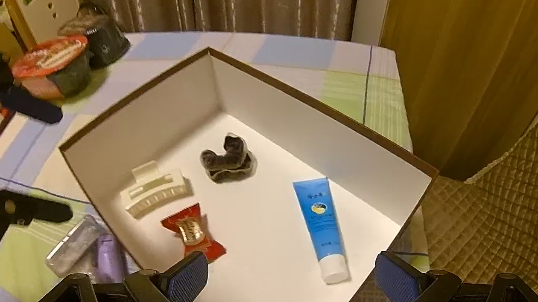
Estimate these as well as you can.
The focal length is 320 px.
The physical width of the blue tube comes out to 33 mm.
